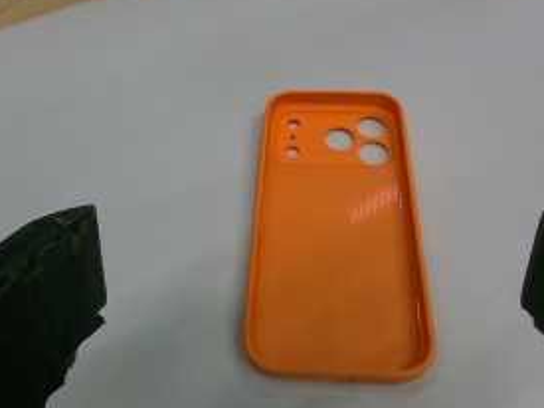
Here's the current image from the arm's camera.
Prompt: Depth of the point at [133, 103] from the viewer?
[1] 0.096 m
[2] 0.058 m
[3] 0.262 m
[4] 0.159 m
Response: [3]

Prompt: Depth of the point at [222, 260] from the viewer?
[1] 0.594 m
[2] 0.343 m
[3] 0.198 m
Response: [3]

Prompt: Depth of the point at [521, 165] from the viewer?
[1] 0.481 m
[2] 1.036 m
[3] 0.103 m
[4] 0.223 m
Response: [4]

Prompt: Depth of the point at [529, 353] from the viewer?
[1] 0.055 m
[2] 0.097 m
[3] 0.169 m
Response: [3]

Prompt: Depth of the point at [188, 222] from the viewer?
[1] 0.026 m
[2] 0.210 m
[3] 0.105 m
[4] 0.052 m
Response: [2]

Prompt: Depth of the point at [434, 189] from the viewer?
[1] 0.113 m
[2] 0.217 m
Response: [2]

